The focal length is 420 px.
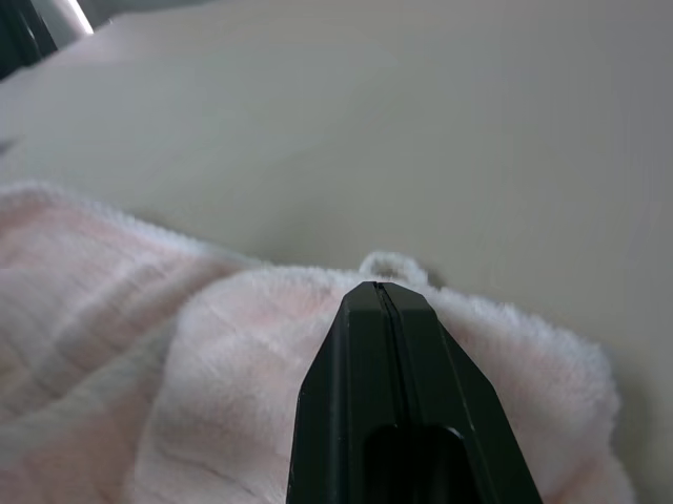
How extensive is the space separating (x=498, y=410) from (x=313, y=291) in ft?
0.194

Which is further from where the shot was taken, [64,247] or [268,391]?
[64,247]

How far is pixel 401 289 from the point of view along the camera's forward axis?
0.280 feet

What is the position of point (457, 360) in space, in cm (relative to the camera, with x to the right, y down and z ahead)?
(2.0, 1.7, 6.8)

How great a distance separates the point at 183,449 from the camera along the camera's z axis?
100mm

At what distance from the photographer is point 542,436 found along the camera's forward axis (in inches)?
3.13

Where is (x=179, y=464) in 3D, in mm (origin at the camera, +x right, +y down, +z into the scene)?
(-38, 51, 99)

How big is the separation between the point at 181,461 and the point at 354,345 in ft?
0.203

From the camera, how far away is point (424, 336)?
0.230 feet

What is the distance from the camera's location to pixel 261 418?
9.5 centimetres

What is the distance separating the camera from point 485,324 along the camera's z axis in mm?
96

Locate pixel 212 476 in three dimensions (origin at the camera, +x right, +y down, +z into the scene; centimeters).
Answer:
(-2.8, 5.1, 9.5)

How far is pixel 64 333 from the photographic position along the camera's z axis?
0.490 ft

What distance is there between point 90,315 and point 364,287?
11.8 centimetres

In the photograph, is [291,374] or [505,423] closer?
[505,423]

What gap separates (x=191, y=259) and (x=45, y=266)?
0.084 metres

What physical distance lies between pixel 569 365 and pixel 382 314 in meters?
0.043

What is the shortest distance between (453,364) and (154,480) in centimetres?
8.0

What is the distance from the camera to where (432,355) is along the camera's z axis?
6.7 centimetres

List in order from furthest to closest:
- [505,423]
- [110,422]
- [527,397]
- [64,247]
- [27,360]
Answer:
1. [64,247]
2. [27,360]
3. [110,422]
4. [527,397]
5. [505,423]

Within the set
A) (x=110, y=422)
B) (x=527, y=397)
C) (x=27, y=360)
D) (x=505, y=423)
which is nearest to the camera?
(x=505, y=423)

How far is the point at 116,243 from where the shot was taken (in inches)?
7.76

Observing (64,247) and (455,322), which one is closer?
(455,322)
